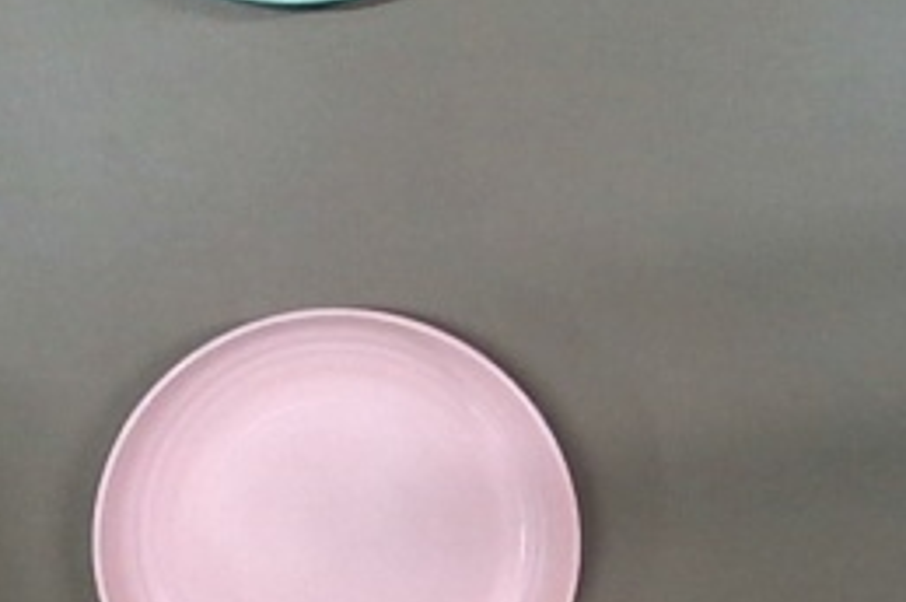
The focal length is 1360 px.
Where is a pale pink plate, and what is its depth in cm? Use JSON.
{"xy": [341, 547], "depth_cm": 57.0}
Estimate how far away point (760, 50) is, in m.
0.54
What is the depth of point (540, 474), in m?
0.56
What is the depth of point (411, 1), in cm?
53.8
